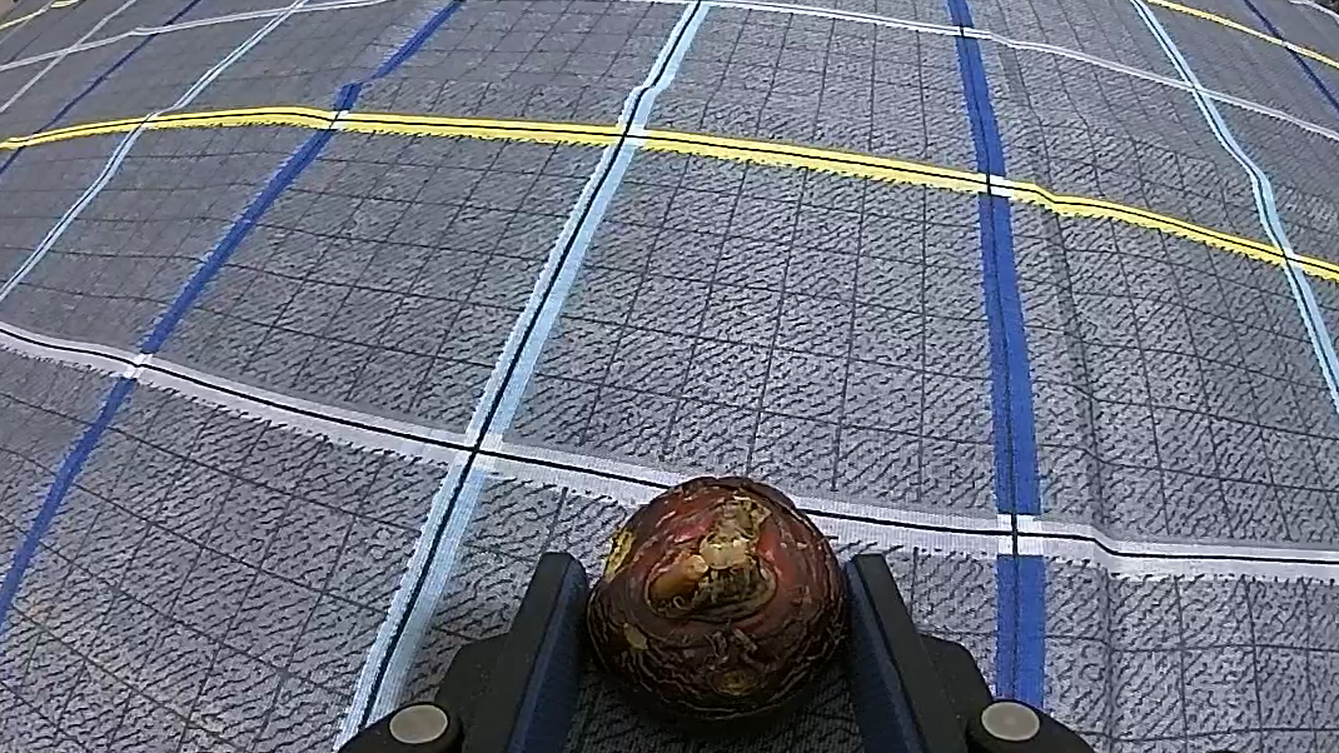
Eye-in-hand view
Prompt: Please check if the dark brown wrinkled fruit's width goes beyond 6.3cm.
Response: no

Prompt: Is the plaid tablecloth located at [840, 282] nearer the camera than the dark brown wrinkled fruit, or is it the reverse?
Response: dark brown wrinkled fruit

